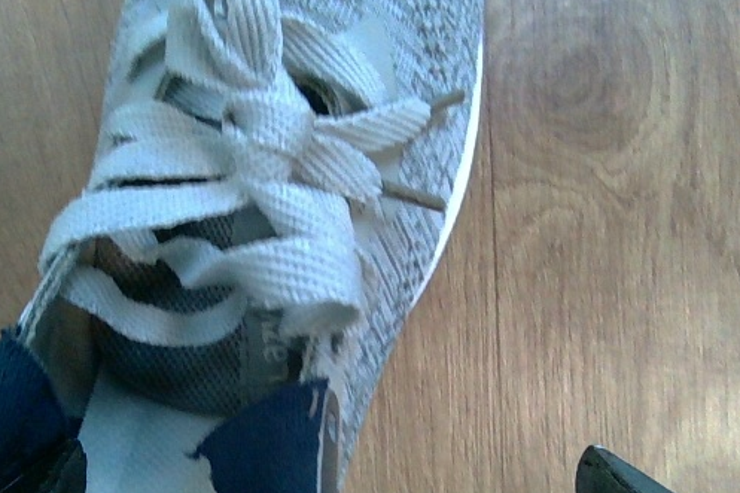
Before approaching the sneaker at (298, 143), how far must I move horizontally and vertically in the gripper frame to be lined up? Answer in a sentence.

In the gripper's frame, pointing the fingers straight at the sneaker at (298, 143) calls for a shift of 6 mm left and 49 mm up.

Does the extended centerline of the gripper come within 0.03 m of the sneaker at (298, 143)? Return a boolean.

False

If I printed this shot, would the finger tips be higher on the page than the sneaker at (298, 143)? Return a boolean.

False.

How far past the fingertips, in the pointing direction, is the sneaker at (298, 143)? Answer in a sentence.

The approach-axis offset between the TCP and the sneaker at (298, 143) is 14 mm.

